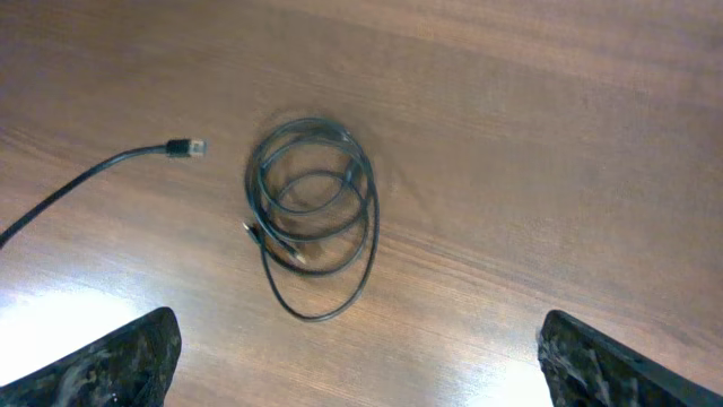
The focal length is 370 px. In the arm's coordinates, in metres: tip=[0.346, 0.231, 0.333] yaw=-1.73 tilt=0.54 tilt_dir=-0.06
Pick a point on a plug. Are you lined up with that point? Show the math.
Plug: pixel (186, 148)
Where the gripper would land: (376, 263)
Offset right in the image ≈ -0.238 m
Offset up in the image ≈ 0.141 m
Image right, in the arm's axes = (cos(yaw), sin(yaw)) = (cos(-1.73), sin(-1.73)) = (-0.159, -0.987)
Image up, in the arm's axes = (-sin(yaw), cos(yaw)) = (0.987, -0.159)
Move = offset right · image right + offset up · image up = -0.238 · (-0.159, -0.987) + 0.141 · (0.987, -0.159) = (0.177, 0.212) m
New position = tip + move = (0.346, 0.231) + (0.177, 0.212) = (0.523, 0.443) m
Distance to move = √(0.177² + 0.212²) = 0.276 m
Lined up (within 0.02 m)? 0.276 ≥ 0.02, so no
